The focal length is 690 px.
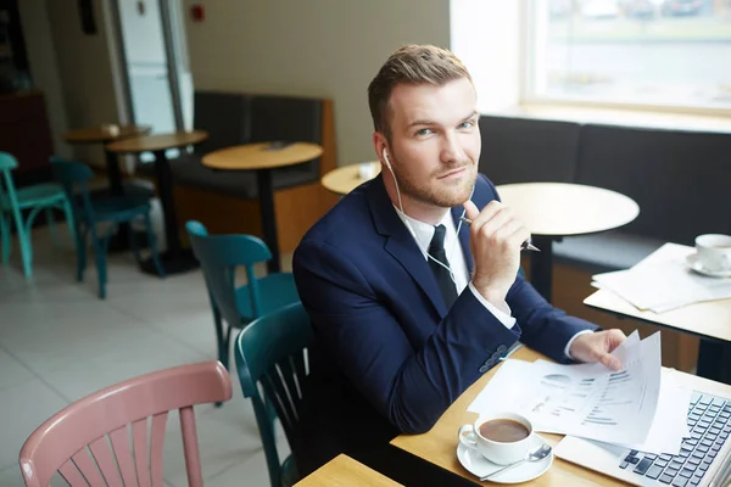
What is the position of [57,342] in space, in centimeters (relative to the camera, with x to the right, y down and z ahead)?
(-160, 52, 358)

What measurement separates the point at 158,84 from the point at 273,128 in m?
2.34

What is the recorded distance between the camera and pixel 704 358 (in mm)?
1730

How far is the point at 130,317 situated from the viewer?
384 cm

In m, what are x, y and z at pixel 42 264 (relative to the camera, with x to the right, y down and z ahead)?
(-2.27, 0.15, 4.83)

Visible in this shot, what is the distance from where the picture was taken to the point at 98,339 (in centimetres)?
359

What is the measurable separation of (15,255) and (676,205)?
14.6ft

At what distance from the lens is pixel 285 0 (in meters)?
4.92

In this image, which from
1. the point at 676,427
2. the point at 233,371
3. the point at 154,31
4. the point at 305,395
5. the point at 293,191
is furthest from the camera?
the point at 154,31

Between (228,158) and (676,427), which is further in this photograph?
(228,158)

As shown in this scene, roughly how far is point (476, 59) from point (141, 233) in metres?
2.87

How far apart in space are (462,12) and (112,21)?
175 inches

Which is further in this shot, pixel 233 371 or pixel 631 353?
pixel 233 371

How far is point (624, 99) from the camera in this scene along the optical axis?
3828 millimetres

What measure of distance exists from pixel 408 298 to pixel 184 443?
1.70 feet

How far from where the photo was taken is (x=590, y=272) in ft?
9.93

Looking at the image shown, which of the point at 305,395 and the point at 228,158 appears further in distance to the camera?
the point at 228,158

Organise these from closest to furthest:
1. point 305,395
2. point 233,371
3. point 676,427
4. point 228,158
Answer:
point 676,427
point 305,395
point 233,371
point 228,158

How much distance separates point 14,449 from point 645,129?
2999mm

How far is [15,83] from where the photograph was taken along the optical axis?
24.2ft

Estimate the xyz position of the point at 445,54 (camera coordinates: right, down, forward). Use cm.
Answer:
(15, -35, 128)

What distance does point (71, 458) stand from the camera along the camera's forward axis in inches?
46.7

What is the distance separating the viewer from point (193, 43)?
5.98 meters
